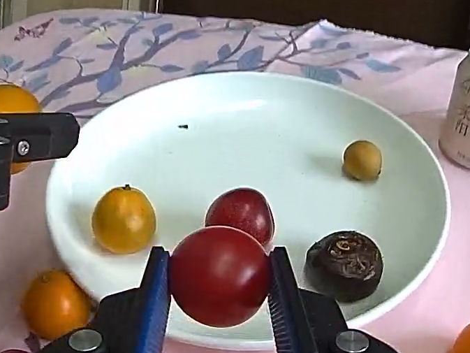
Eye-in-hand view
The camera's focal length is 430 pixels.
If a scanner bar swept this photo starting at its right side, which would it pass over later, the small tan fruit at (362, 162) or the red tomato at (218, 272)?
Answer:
the red tomato
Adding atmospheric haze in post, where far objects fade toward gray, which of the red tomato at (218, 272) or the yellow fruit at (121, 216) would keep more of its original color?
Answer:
the red tomato
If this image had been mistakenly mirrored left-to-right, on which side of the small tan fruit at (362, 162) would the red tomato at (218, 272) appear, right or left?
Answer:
right
